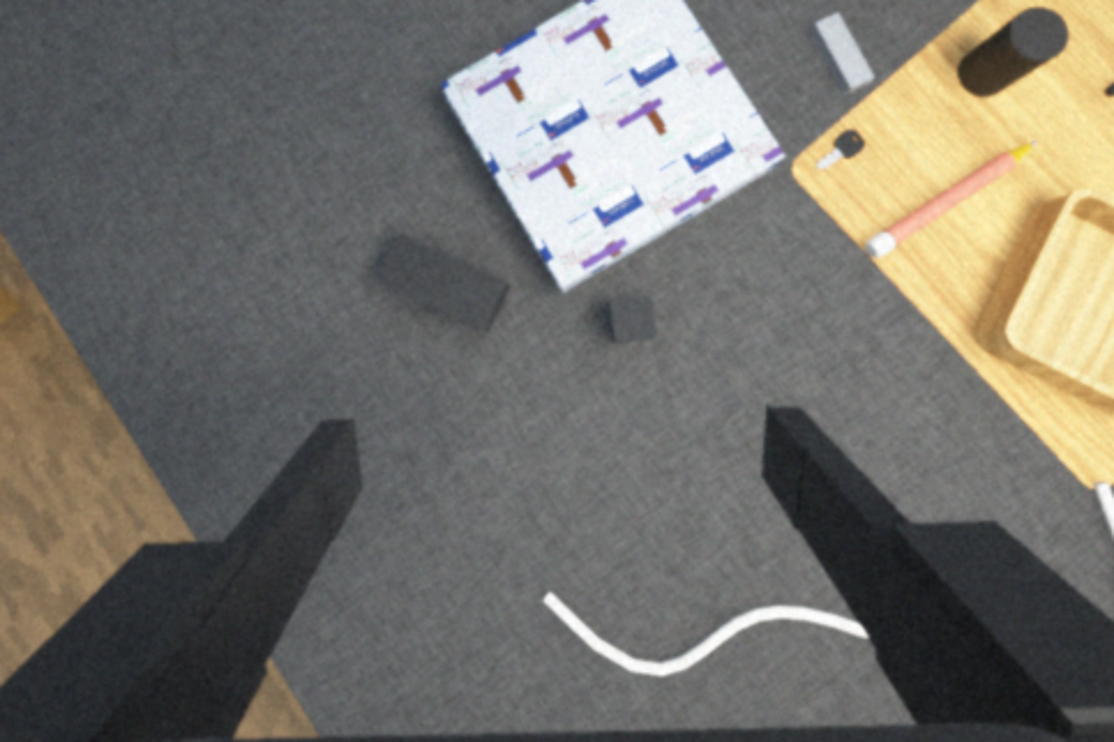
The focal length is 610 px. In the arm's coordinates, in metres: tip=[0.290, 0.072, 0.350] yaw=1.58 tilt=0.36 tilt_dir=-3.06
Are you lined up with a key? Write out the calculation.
Key: at (842, 148)
Spot straight below the gripper: (566, 397)
Offset right in the picture ≈ 0.198 m
Offset up in the picture ≈ 0.165 m
Picture right, in the arm's axes = (cos(yaw), sin(yaw)) = (cos(1.58), sin(1.58)) = (-0.009, 1.000)
Picture up, in the arm's axes = (-sin(yaw), cos(yaw)) = (-1.000, -0.009)
Move = offset right × picture right + offset up × picture up = 0.198 × (-0.009, 1.000) + 0.165 × (-1.000, -0.009) = (-0.167, 0.197) m
New position = tip + move = (0.290, 0.072) + (-0.167, 0.197) = (0.123, 0.269) m
Distance to move = √((-0.167)² + 0.197²) = 0.258 m
Lined up (within 0.02 m)? 0.258 ≥ 0.02, so no
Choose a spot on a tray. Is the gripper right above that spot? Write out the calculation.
Tray: at (1069, 300)
Spot straight below the gripper: (566, 397)
Offset right in the picture ≈ 0.337 m
Offset up in the picture ≈ 0.054 m
Picture right, in the arm's axes = (cos(yaw), sin(yaw)) = (cos(1.58), sin(1.58)) = (-0.009, 1.000)
Picture up, in the arm's axes = (-sin(yaw), cos(yaw)) = (-1.000, -0.009)
Move = offset right × picture right + offset up × picture up = 0.337 × (-0.009, 1.000) + 0.054 × (-1.000, -0.009) = (-0.057, 0.337) m
New position = tip + move = (0.290, 0.072) + (-0.057, 0.337) = (0.233, 0.409) m
Distance to move = √((-0.057)² + 0.337²) = 0.342 m
Lined up (within 0.02 m)? 0.342 ≥ 0.02, so no
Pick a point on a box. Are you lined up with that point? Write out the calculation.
Box: at (612, 125)
Spot straight below the gripper: (566, 397)
Offset right in the picture ≈ 0.037 m
Offset up in the picture ≈ 0.179 m
Picture right, in the arm's axes = (cos(yaw), sin(yaw)) = (cos(1.58), sin(1.58)) = (-0.009, 1.000)
Picture up, in the arm's axes = (-sin(yaw), cos(yaw)) = (-1.000, -0.009)
Move = offset right × picture right + offset up × picture up = 0.037 × (-0.009, 1.000) + 0.179 × (-1.000, -0.009) = (-0.179, 0.035) m
New position = tip + move = (0.290, 0.072) + (-0.179, 0.035) = (0.111, 0.107) m
Distance to move = √((-0.179)² + 0.035²) = 0.182 m
Lined up (within 0.02 m)? 0.182 ≥ 0.02, so no
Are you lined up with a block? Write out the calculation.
Block: at (633, 319)
Spot straight below the gripper: (566, 397)
Offset right in the picture ≈ 0.045 m
Offset up in the picture ≈ 0.050 m
Picture right, in the arm's axes = (cos(yaw), sin(yaw)) = (cos(1.58), sin(1.58)) = (-0.009, 1.000)
Picture up, in the arm's axes = (-sin(yaw), cos(yaw)) = (-1.000, -0.009)
Move = offset right × picture right + offset up × picture up = 0.045 × (-0.009, 1.000) + 0.050 × (-1.000, -0.009) = (-0.050, 0.045) m
New position = tip + move = (0.290, 0.072) + (-0.050, 0.045) = (0.240, 0.117) m
Distance to move = √((-0.050)² + 0.045²) = 0.067 m
Lined up (within 0.02 m)? 0.067 ≥ 0.02, so no
